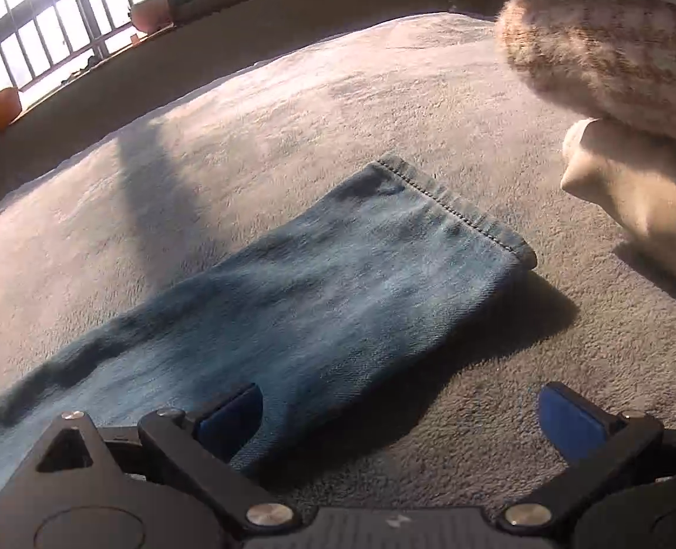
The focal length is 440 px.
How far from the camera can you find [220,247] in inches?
11.01

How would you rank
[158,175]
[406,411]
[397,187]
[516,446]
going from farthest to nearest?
[158,175], [397,187], [406,411], [516,446]

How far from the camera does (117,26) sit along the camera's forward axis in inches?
64.97

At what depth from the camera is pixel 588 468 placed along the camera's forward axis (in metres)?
0.06

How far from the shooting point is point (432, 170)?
278mm

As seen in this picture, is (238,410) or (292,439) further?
(292,439)

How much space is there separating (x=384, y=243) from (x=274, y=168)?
0.17m

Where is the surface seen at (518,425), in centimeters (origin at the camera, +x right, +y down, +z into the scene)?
(6.2, 5.3, 13.8)

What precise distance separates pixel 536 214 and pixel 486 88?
0.686ft

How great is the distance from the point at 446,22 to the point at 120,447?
0.77 metres

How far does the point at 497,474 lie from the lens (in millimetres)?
128

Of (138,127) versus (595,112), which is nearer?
(595,112)

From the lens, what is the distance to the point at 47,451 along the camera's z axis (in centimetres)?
6.9

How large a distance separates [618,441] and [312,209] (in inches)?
8.60

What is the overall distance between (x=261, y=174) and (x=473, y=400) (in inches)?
10.18

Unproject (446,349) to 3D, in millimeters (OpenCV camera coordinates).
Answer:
(43, 30, 172)

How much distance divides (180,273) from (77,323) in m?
0.09

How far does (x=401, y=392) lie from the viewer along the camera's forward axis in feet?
0.54

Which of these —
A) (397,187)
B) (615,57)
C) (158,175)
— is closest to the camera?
(615,57)

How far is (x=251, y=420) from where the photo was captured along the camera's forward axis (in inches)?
4.62

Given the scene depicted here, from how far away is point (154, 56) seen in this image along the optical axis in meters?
1.22

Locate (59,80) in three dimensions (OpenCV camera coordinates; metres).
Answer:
(-1.404, -0.943, 1.683)

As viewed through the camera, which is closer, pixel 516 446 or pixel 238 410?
pixel 238 410
